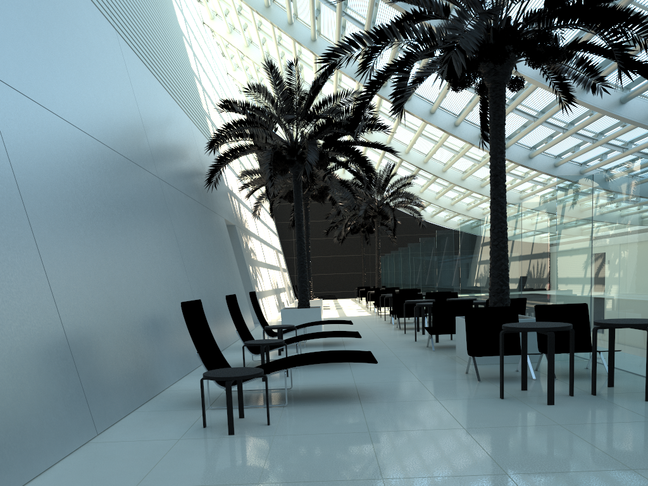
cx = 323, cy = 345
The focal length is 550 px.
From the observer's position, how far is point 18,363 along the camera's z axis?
161 inches

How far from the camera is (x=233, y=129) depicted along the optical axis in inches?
533

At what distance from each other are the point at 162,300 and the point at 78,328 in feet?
9.31

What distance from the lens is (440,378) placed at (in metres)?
7.11

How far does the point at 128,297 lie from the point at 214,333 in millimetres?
4083

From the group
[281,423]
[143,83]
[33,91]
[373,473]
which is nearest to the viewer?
[373,473]

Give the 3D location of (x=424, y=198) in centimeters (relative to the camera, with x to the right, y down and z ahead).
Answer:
(577, -841, 3152)

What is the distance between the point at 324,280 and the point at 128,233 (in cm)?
3163

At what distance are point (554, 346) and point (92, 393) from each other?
443cm

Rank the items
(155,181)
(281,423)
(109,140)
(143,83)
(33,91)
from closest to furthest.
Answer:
(281,423), (33,91), (109,140), (155,181), (143,83)

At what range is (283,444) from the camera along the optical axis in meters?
4.51

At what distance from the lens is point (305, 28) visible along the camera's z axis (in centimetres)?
1900

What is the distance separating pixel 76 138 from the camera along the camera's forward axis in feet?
20.8

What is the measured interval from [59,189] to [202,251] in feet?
20.2

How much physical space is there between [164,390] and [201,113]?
1251 cm

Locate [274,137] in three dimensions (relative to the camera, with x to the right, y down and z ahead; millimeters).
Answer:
(-3378, -14189, 37514)

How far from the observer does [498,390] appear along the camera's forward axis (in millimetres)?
6273

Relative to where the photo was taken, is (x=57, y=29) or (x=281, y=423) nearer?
(x=281, y=423)

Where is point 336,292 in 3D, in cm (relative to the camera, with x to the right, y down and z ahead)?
(91, -377, 3874)

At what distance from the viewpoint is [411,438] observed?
179 inches

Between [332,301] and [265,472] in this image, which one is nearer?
[265,472]

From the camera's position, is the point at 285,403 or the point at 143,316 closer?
the point at 285,403

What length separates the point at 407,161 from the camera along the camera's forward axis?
25472 millimetres
